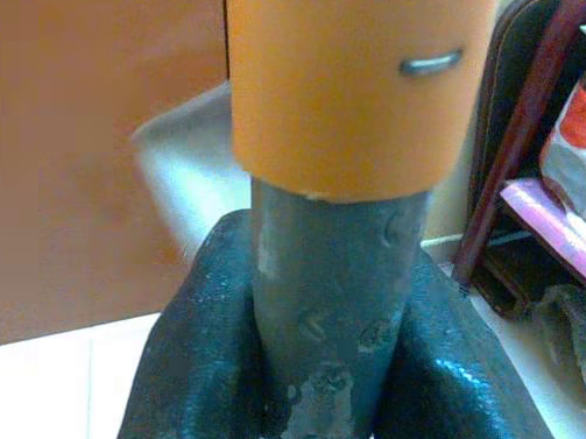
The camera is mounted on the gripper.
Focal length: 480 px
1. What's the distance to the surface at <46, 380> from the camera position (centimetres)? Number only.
91.0
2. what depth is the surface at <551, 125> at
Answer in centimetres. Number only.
82.6
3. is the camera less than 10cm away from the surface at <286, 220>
yes
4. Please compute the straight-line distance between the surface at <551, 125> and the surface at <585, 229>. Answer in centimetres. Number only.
18.6
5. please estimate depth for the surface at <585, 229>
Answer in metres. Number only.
0.777
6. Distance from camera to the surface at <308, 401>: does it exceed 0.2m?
no
